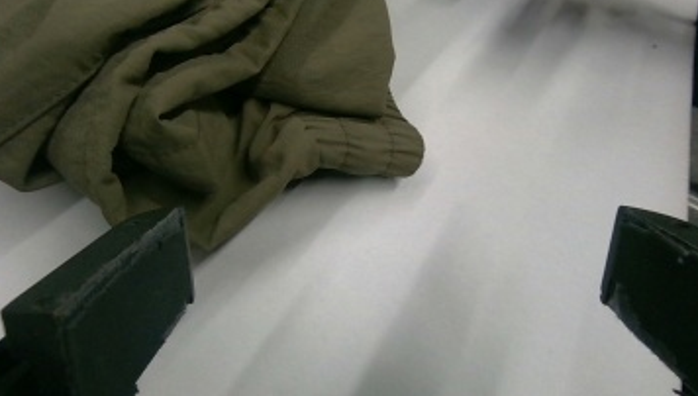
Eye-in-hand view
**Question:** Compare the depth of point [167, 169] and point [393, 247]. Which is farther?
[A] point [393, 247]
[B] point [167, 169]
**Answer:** A

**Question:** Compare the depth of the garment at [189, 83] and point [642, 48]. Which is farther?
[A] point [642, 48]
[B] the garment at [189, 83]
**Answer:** A

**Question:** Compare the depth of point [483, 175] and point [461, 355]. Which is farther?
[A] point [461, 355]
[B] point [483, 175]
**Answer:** B

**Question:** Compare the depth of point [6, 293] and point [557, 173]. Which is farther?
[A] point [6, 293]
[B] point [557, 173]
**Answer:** B

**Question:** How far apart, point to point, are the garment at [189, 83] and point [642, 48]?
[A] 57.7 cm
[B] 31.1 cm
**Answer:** B

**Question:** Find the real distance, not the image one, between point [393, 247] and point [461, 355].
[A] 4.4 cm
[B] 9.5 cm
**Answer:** A

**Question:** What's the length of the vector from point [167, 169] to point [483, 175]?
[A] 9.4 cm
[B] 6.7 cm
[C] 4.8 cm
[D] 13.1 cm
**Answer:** D

